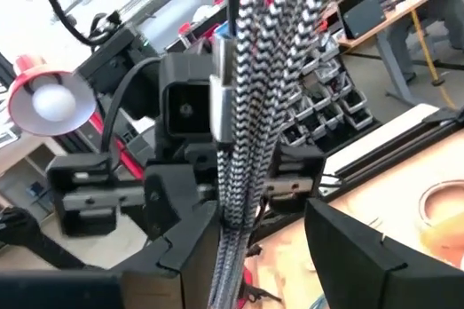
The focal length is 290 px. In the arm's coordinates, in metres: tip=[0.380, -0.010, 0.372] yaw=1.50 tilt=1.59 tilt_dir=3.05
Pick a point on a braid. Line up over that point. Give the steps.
Braid: at (249, 115)
Spot straight below the gripper: below the picture
Offset right in the picture: about 0.017 m
Offset up in the picture: about -0.014 m (measured in the arm's xy plane; from this camera angle, the point appears above the landing spot)
Picture right, in the arm's axes = (cos(yaw), sin(yaw)) = (cos(1.50), sin(1.50)) = (0.071, 0.997)
Picture up, in the arm's axes = (-sin(yaw), cos(yaw)) = (-0.997, 0.071)
Move = offset right * picture right + offset up * picture up = 0.017 * (0.071, 0.997) + (-0.014) * (-0.997, 0.071) = (0.015, 0.016) m
Goal = tip + move = (0.380, -0.010) + (0.015, 0.016) = (0.395, 0.006) m
Distance to move = sqrt(0.015^2 + 0.016^2) = 0.022 m
Already lined up (within 0.02 m)? 0.022 >= 0.02, so no
